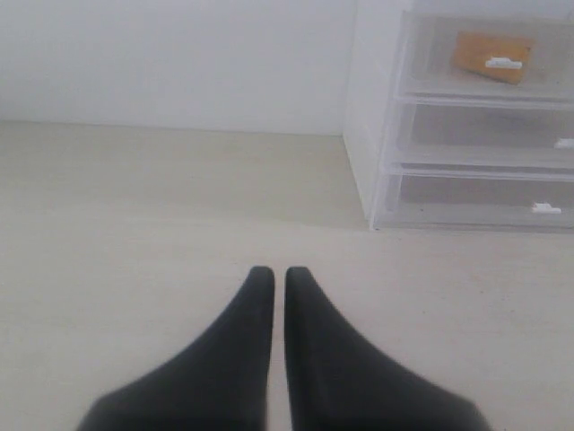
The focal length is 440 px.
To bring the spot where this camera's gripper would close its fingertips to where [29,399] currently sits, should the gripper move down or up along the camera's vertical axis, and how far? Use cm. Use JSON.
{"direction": "down", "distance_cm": 8.4}

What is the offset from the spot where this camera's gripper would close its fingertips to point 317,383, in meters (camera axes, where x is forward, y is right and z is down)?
(-0.057, 0.003, -0.006)

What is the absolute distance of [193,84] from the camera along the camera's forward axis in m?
0.60

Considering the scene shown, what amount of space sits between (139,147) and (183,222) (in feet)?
0.62

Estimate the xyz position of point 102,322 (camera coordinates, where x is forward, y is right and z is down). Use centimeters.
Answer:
(30.5, -12.5, 8.7)

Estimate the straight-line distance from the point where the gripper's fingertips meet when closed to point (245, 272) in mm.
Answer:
239

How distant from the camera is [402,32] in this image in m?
0.37

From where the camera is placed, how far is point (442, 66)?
15.77 inches

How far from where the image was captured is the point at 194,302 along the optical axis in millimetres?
323

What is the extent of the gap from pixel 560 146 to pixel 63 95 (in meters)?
0.61

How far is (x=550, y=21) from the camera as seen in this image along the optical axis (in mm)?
372

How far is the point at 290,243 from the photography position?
391mm

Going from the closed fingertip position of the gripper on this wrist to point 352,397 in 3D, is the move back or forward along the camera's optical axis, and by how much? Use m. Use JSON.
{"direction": "back", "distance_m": 0.062}

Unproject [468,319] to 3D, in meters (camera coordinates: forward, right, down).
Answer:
(0.318, 0.131, 0.088)

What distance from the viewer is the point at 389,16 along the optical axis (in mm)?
403

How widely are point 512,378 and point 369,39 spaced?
0.35 metres

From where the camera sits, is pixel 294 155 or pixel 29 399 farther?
pixel 294 155

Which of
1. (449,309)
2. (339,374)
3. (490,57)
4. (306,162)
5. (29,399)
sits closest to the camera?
(339,374)

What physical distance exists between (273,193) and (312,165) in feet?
0.27

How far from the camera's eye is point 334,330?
82 millimetres

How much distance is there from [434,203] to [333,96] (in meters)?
0.24

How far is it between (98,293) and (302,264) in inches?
6.21

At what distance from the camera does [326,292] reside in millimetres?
336

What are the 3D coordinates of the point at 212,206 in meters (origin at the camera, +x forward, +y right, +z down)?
(0.442, -0.073, 0.011)

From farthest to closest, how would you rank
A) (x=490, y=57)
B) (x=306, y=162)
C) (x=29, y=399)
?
1. (x=306, y=162)
2. (x=490, y=57)
3. (x=29, y=399)

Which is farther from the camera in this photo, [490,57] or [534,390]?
[490,57]

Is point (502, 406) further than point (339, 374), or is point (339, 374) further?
point (502, 406)
